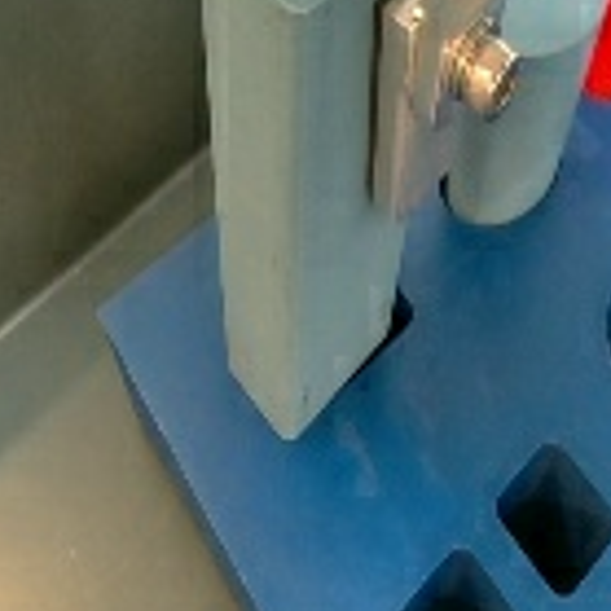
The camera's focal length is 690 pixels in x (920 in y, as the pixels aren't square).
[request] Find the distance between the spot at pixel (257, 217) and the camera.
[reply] 0.128 m
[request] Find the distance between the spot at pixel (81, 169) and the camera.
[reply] 0.251 m
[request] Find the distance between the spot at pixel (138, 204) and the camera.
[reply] 0.271 m
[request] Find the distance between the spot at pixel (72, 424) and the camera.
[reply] 0.234 m
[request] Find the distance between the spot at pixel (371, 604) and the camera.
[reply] 0.161 m
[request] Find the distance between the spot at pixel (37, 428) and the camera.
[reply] 0.234 m
